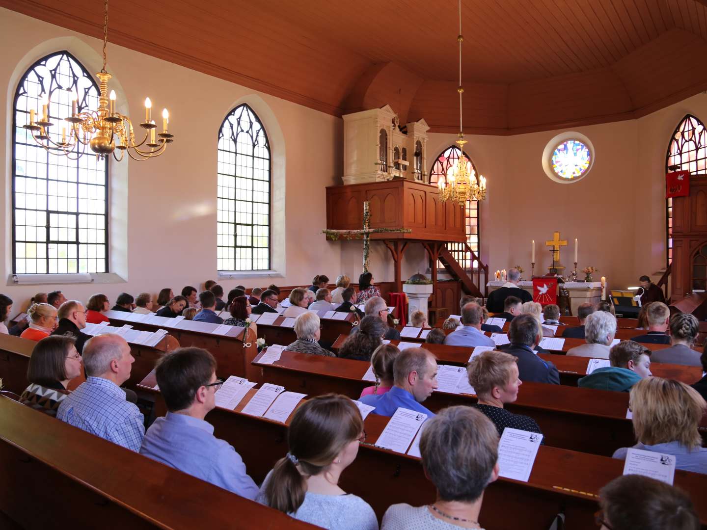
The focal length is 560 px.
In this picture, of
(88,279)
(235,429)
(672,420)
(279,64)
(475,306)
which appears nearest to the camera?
(672,420)

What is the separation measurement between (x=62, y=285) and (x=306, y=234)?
17.6 ft

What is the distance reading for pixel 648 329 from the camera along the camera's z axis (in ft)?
16.4

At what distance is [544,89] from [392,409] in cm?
1362

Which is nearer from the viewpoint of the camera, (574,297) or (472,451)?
(472,451)

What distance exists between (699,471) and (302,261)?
10818 millimetres

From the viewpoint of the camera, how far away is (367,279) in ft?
27.2

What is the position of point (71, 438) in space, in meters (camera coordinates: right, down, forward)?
(-1.14, 0.70, 2.28)

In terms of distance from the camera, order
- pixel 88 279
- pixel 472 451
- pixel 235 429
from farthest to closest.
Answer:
1. pixel 88 279
2. pixel 235 429
3. pixel 472 451

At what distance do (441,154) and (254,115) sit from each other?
567 cm

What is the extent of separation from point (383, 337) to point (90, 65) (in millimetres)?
7318

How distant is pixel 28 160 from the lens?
8594 millimetres

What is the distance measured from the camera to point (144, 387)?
396cm

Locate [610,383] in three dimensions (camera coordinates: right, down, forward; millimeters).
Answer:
(1533, 704, 3284)

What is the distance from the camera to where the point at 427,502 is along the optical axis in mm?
2357

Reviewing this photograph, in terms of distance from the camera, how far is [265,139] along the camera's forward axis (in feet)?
40.0

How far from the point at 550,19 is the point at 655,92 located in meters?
3.68

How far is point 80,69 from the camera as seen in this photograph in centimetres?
921

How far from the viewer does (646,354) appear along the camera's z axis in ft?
11.0

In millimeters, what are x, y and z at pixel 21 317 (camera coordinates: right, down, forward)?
(-4436, 705, 7546)

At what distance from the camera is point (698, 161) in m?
12.0

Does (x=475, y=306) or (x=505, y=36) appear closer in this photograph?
(x=475, y=306)

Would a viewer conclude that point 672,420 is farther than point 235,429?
No
